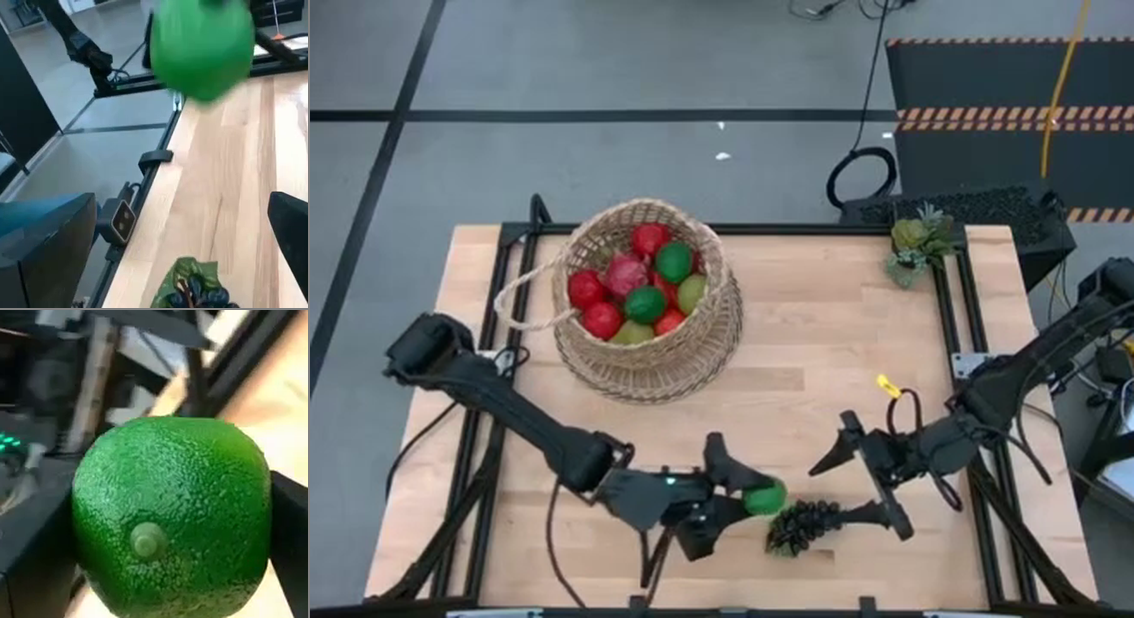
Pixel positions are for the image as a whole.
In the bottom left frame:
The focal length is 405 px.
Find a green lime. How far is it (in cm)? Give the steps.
Position in the image: (171, 518)
Edges: (74, 522), (270, 522)
Span in pixels = 270 - 74 = 196 px
Actual span ≈ 4.2 cm
Depth = focal length · actual span / span in pixels = 405 · 4.2 / 196 = 8.7 cm
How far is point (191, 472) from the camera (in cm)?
8.5
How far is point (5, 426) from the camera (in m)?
0.245
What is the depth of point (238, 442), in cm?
9.3
